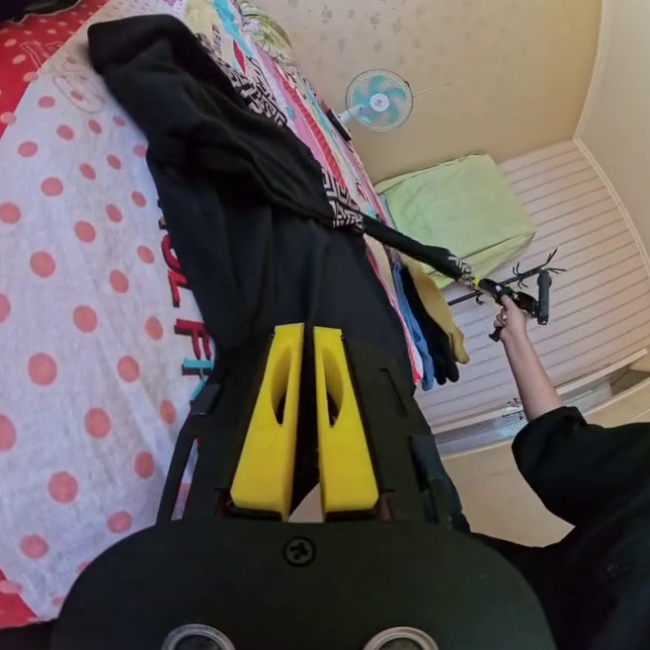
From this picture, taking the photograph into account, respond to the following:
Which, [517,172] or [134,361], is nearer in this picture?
[134,361]

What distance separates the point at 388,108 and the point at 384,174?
34.95 inches

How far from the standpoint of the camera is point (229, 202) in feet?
0.536

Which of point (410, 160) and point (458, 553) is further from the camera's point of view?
point (410, 160)

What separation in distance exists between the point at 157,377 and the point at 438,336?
0.780m

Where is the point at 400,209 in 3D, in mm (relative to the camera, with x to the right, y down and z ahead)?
(629, -948, 2156)

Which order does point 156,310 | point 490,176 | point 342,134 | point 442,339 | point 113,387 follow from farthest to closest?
point 490,176 > point 342,134 > point 442,339 > point 156,310 > point 113,387

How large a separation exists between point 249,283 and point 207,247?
0.037m

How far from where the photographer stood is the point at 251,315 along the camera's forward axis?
0.507ft

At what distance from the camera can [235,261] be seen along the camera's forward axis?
0.157 m

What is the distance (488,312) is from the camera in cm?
220.4

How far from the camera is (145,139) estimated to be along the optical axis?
121 mm

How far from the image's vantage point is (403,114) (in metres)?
1.252

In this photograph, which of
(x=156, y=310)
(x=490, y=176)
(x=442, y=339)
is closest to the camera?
(x=156, y=310)

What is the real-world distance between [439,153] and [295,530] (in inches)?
99.34

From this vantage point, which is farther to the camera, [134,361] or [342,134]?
[342,134]

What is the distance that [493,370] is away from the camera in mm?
2218

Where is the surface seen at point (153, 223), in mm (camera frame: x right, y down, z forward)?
(-84, -51, 116)

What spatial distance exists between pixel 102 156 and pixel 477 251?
7.763ft

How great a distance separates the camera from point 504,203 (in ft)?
6.227

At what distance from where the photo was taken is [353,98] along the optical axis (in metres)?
1.241

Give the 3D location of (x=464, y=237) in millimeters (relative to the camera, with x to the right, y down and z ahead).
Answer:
(1113, -695, 2008)

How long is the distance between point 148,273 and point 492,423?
7.066 feet
